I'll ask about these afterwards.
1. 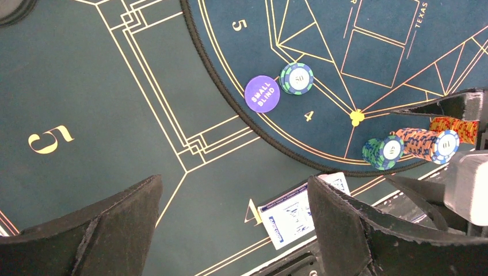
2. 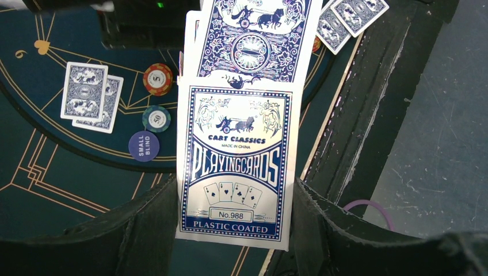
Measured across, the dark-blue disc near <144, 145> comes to five centimetres.
